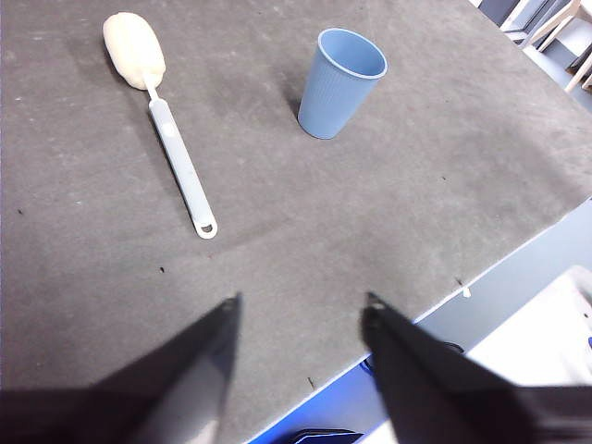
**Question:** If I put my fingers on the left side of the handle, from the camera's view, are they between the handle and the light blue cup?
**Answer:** No.

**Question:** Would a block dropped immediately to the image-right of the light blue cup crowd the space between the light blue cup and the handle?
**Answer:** No.

